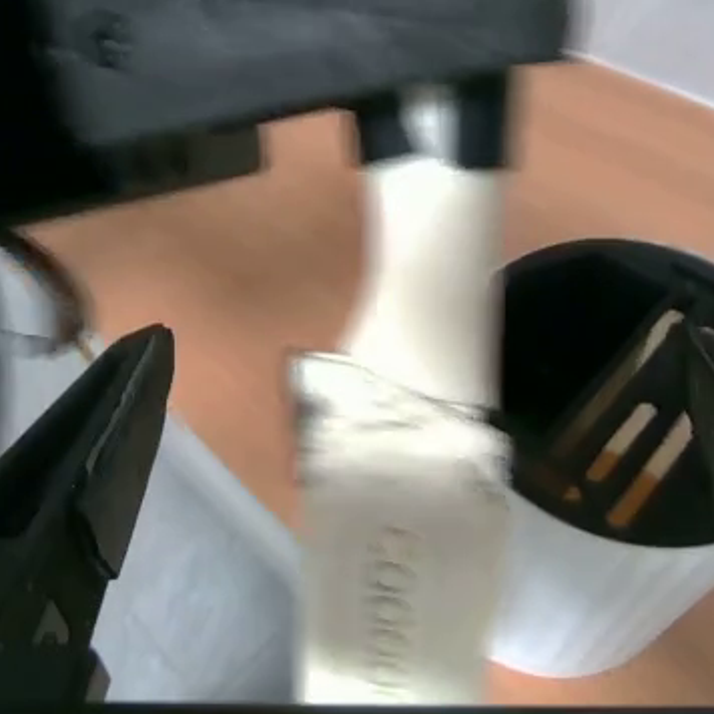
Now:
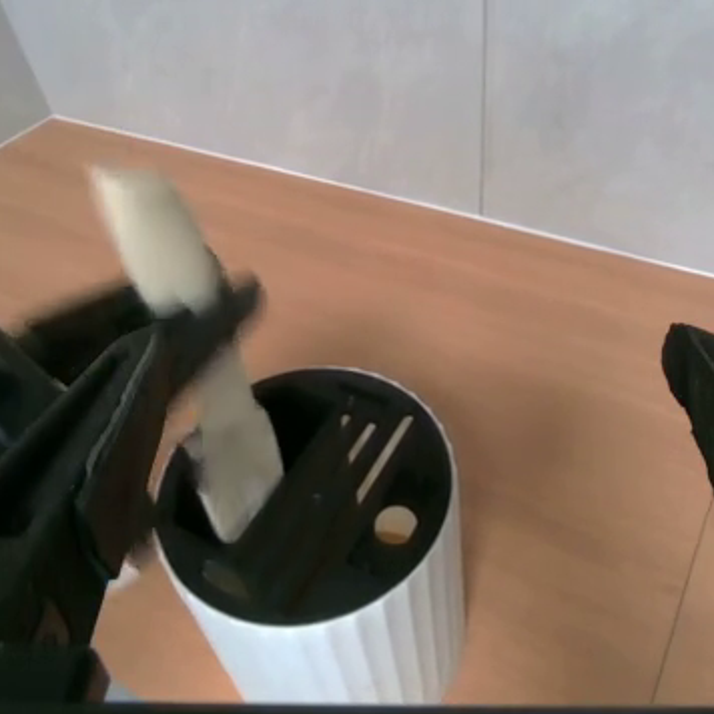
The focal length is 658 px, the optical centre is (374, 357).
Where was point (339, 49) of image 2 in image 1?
out of view
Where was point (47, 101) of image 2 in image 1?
out of view
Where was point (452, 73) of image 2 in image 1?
out of view
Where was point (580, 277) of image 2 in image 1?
out of view
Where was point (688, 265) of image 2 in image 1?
out of view
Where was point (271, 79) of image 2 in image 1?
out of view
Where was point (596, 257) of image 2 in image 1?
out of view
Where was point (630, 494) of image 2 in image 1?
out of view
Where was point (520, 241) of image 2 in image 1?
out of view
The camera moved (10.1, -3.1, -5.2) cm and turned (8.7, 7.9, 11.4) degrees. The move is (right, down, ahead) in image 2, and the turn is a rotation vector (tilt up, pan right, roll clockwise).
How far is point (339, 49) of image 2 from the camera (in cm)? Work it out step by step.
In image 1: out of view, so can't triangulate
Depth: about 72.5 cm
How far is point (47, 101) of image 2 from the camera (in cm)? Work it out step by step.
In image 1: out of view, so can't triangulate
Depth: about 105.8 cm
